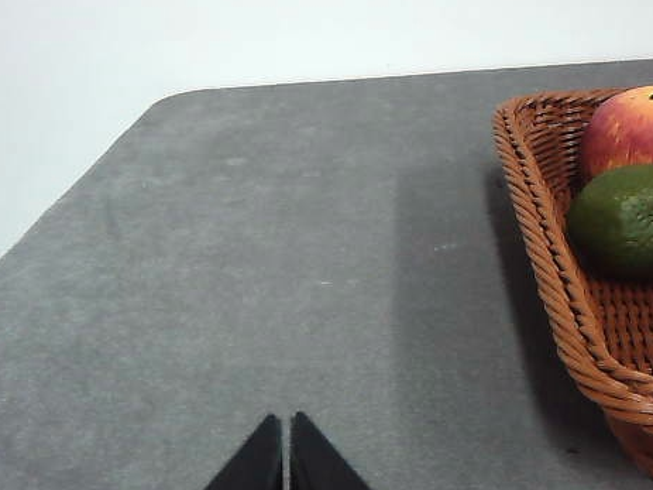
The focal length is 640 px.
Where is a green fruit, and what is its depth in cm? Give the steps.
Position in the image: (645, 220)
Edge pixels: (647, 165), (647, 277)
Apparent size = 277 - 165 = 112 px
Physical size ≈ 5.4 cm
Depth = focal length · physical size / apparent size = 640 · 5.4 / 112 = 30.9 cm
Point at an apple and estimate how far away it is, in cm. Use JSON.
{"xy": [650, 123], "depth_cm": 33.6}
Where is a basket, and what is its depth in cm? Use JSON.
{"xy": [629, 341], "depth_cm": 28.8}
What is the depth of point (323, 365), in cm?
31.4
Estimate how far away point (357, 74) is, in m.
0.709
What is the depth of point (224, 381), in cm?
31.2
